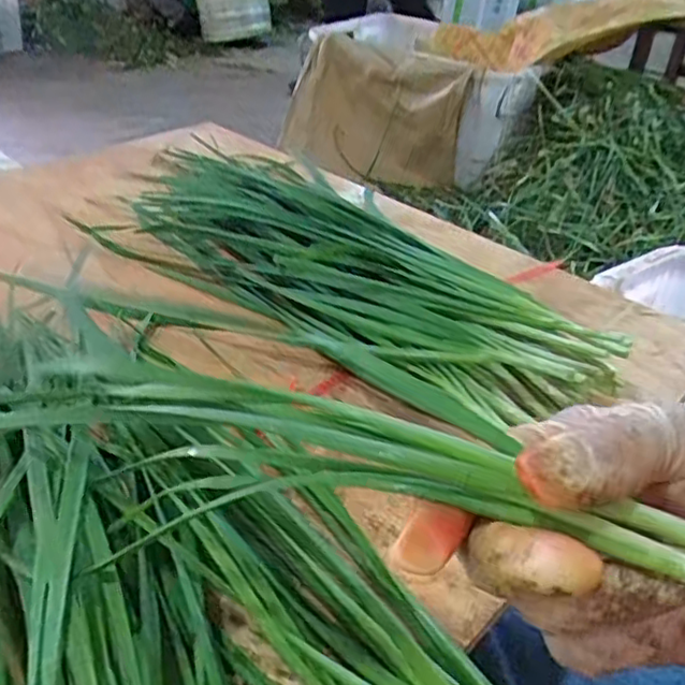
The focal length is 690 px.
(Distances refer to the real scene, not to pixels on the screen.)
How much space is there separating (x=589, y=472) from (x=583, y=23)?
60.80 inches

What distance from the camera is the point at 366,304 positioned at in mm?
449

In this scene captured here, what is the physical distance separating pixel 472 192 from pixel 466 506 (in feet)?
5.291

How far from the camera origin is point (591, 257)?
153.6 cm

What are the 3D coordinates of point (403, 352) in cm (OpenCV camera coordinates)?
(3.7, 0.6, 41.9)

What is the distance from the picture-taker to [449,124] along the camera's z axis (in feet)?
5.622

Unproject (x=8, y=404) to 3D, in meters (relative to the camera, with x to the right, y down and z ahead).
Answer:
(-0.158, 0.029, 0.324)

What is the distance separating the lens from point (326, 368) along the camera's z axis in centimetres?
44.1

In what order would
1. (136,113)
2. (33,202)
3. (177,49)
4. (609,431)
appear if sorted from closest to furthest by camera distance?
(609,431) < (33,202) < (136,113) < (177,49)

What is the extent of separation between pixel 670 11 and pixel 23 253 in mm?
1558

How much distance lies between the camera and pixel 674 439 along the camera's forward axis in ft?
0.587

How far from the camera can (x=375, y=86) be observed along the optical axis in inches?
68.56

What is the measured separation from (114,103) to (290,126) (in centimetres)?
60.0

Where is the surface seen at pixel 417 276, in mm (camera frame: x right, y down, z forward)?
(50, -45, 463)

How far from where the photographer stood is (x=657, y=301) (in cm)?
93.6

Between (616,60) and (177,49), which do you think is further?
(177,49)

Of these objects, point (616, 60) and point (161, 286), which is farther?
point (616, 60)

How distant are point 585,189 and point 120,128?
1302mm

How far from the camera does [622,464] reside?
0.168 metres

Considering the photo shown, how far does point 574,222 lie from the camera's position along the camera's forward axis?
1.560 metres

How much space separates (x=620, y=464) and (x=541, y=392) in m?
0.254

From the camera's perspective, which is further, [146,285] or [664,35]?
[664,35]

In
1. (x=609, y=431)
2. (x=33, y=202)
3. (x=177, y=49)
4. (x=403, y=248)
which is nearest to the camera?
(x=609, y=431)
